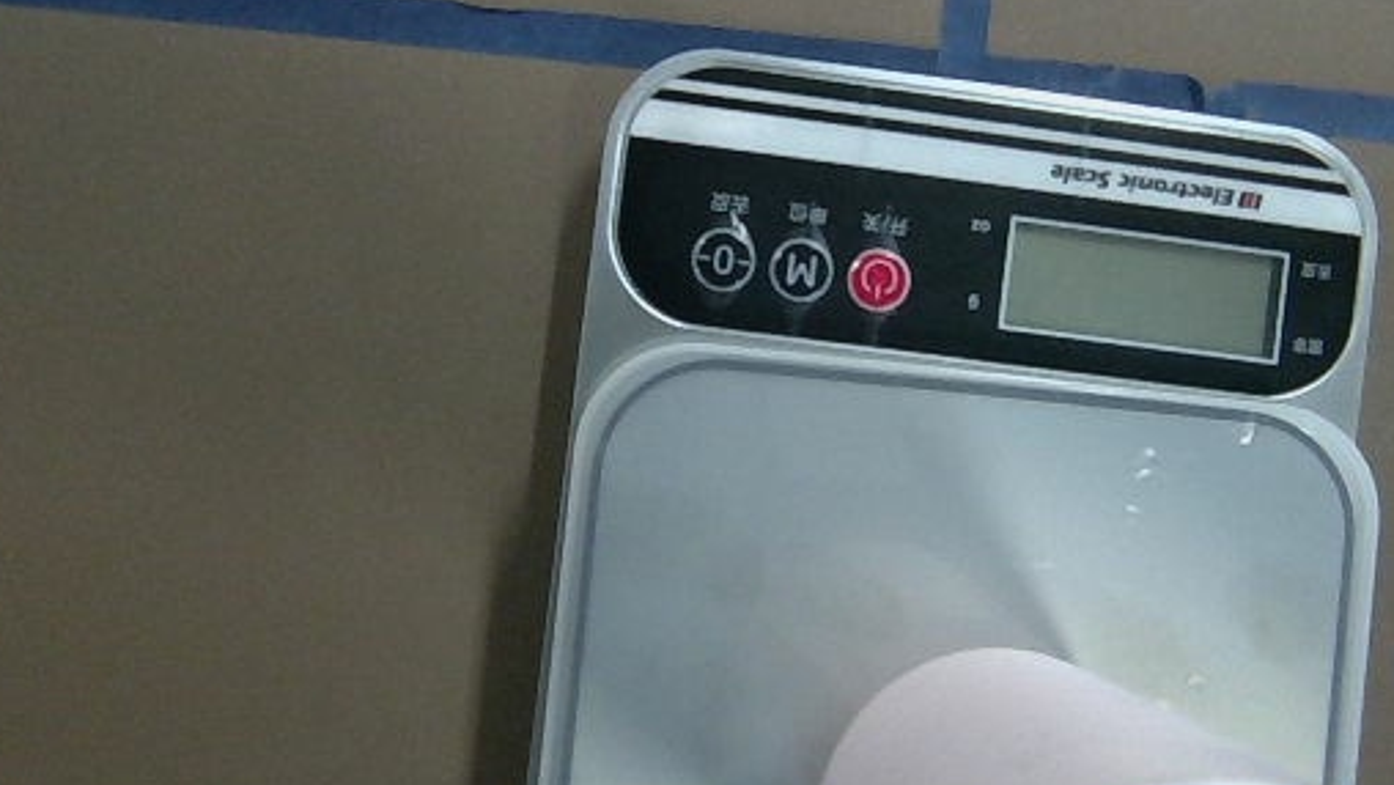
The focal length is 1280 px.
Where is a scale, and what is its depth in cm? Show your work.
Pixel: (959, 363)
Endpoints: (563, 516), (1367, 611)
Size in pixels = √((1367 − 563)² + (611 − 516)²) = 810 px
Physical size ≈ 14.4 cm
Depth = focal length × physical size / size in pixels = 1280 × 14.4 / 810 = 22.8 cm
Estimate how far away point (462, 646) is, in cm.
25.1
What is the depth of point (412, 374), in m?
0.25
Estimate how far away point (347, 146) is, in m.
0.25
